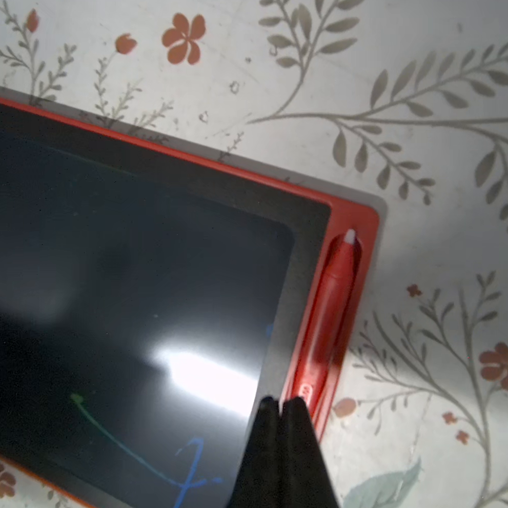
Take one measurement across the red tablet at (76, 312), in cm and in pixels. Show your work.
Real span ≈ 14.1 cm
Opposite edges: (30, 471), (128, 136)
Apparent span = √((128 - 30)² + (471 - 136)²) = 349 px
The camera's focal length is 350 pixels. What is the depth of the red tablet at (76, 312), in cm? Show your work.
Distance from the camera = focal length · real span / apparent span = 350 · 14.1 / 349 = 14.1 cm
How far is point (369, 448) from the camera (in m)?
0.117
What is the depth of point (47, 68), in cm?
13.3
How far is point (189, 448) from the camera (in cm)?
13.0
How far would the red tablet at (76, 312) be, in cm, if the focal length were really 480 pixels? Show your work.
Distance from the camera = focal length · real span / apparent span = 480 · 14.1 / 349 = 19.4 cm
